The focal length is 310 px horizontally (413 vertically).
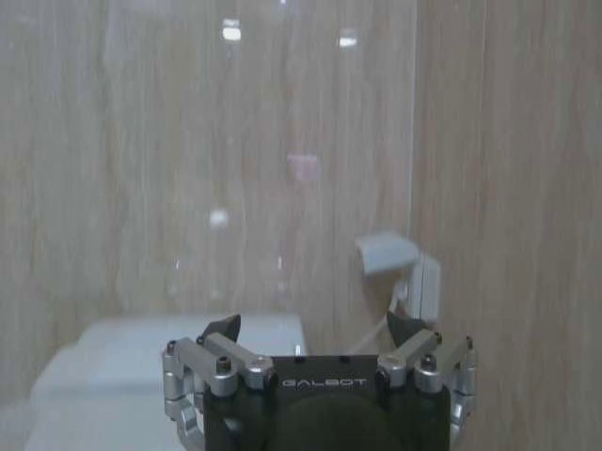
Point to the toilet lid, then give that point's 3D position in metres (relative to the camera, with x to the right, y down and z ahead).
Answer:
[122, 375], at (-0.238, 0.139, 0.393)

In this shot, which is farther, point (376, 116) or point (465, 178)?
point (376, 116)

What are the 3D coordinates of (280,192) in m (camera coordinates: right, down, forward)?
(-0.058, -0.071, 0.707)

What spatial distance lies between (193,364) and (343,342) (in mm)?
614

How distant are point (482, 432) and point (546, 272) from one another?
230 millimetres

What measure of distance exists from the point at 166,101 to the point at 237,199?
227 millimetres

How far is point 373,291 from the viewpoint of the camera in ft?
2.36

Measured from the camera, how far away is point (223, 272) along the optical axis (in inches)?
27.64

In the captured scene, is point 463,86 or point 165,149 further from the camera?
point 165,149

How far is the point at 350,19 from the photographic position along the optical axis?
0.70 meters

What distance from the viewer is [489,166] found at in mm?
458

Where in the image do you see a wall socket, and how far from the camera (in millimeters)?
(399, 267), 603 millimeters

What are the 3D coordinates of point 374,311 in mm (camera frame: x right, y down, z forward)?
(162, 138, 717)

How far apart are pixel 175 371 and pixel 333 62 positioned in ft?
2.18

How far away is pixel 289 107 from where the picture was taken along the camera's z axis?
70.1 centimetres

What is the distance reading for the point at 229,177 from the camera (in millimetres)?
697

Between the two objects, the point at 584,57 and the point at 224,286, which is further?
the point at 224,286

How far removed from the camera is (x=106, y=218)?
67.4 cm

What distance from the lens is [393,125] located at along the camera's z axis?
0.71 metres
